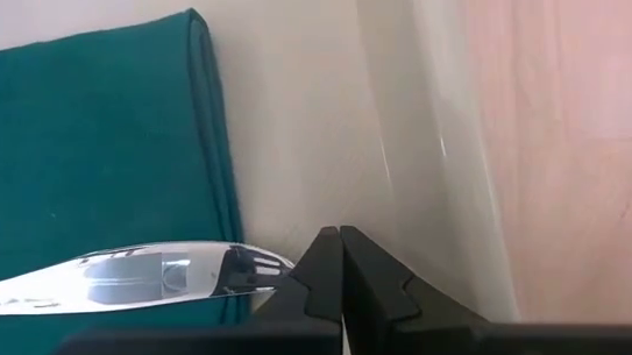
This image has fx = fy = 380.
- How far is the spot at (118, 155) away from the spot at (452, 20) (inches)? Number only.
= 4.3
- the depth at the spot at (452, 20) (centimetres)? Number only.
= 10.8
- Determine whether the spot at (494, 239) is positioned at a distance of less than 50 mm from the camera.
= Nope
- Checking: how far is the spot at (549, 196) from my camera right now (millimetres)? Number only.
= 105
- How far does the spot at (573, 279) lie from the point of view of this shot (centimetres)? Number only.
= 10.5
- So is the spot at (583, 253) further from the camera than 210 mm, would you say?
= Nope
